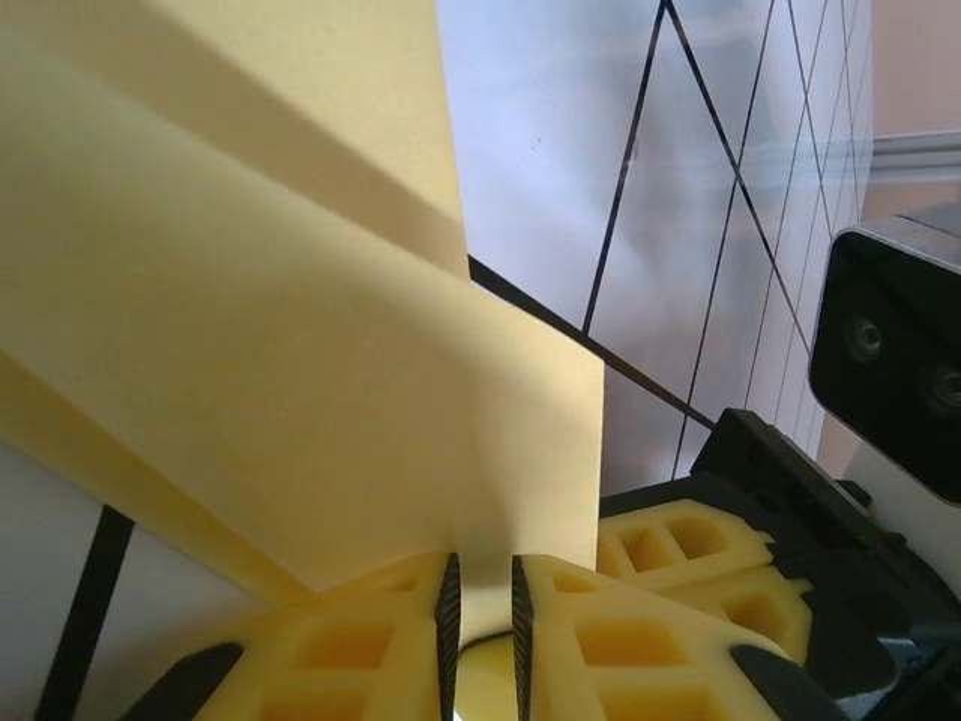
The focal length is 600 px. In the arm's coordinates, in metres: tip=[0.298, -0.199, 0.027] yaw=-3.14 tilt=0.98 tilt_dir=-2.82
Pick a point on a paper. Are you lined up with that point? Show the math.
Paper: pixel (301, 346)
Spot straight below the gripper: (466, 572)
Error right in the image ~ -0.021 m
Error up in the image ~ 0.039 m
Image right, in the arm's axes = (cos(yaw), sin(yaw)) = (cos(-3.14), sin(-3.14)) = (-1.000, -0.002)
Image up, in the arm's axes = (-sin(yaw), cos(yaw)) = (0.002, -1.000)
Move = error right * image right + error up * image up = -0.021 * (-1.000, -0.002) + 0.039 * (0.002, -1.000) = (0.021, -0.039) m
New position = tip + move = (0.298, -0.199) + (0.021, -0.039) = (0.319, -0.238) m
Distance to move = sqrt(0.021**2 + (-0.039)**2) = 0.044 m
Lined up (within 0.02 m)? 0.044 >= 0.02, so no
